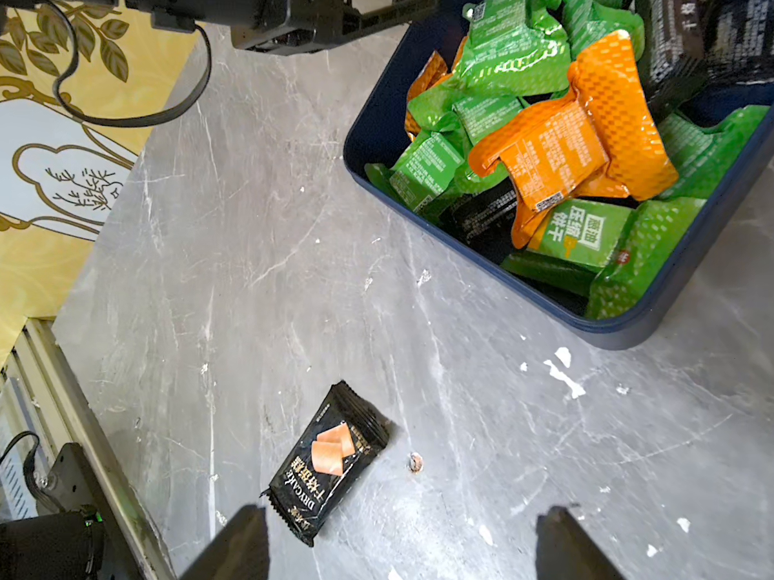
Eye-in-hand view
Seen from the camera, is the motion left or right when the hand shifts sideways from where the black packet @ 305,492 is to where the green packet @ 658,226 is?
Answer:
right
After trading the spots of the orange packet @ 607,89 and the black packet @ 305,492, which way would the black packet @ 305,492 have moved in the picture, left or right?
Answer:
right
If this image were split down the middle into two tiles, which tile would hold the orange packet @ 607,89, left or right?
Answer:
right
